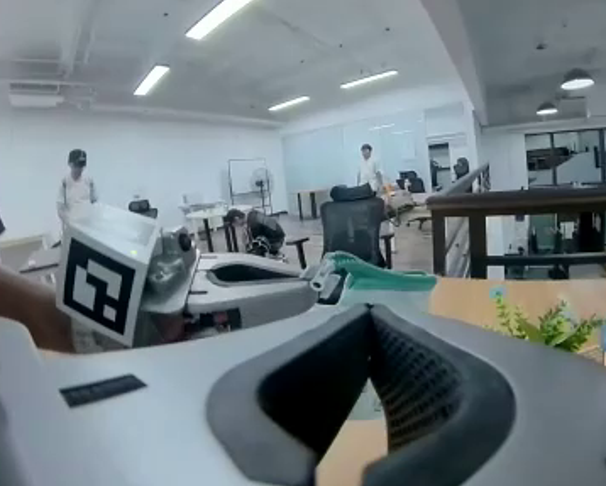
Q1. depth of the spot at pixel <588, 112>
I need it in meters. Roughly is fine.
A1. About 2.9 m from the camera.

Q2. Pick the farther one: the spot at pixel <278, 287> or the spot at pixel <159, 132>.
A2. the spot at pixel <159, 132>

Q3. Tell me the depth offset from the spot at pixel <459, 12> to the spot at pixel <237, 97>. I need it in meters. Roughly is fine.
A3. 4.5 m more distance.

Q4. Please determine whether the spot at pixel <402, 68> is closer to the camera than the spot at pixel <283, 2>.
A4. no

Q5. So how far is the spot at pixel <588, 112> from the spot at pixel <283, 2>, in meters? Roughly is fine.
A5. About 6.7 m, straight-line.

